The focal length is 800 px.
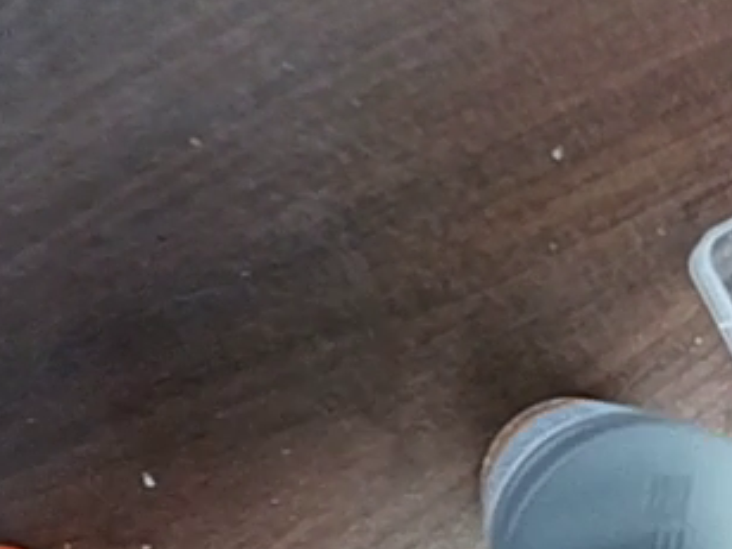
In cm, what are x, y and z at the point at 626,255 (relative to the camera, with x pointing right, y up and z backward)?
(7.7, 0.5, -22.9)

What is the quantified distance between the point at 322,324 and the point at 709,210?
12.3 cm

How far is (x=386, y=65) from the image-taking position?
245 millimetres

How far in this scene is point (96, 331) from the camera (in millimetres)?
247

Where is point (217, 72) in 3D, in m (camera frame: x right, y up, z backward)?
(-0.049, 0.064, -0.252)

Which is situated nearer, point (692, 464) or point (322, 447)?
point (692, 464)

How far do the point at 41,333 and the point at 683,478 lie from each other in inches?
8.03

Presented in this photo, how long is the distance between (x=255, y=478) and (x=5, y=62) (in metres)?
0.168

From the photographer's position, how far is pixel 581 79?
237mm

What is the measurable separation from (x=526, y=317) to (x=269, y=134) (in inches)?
3.81

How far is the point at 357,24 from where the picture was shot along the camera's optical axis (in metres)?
0.248

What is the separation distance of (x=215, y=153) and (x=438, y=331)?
0.293 feet

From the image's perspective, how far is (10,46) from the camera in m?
0.264

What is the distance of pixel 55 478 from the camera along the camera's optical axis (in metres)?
0.243

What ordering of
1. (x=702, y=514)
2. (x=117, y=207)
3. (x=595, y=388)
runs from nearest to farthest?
(x=702, y=514)
(x=595, y=388)
(x=117, y=207)

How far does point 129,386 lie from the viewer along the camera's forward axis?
24.3 cm

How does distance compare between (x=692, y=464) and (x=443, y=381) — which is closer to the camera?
(x=692, y=464)

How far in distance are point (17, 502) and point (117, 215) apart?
100 millimetres

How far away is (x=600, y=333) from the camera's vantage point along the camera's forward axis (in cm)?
22.7

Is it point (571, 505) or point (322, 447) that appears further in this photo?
point (322, 447)

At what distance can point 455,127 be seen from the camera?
9.46 inches

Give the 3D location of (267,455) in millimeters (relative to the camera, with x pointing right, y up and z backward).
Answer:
(-30, -54, -235)

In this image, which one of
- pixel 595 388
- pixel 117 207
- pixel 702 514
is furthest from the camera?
pixel 117 207
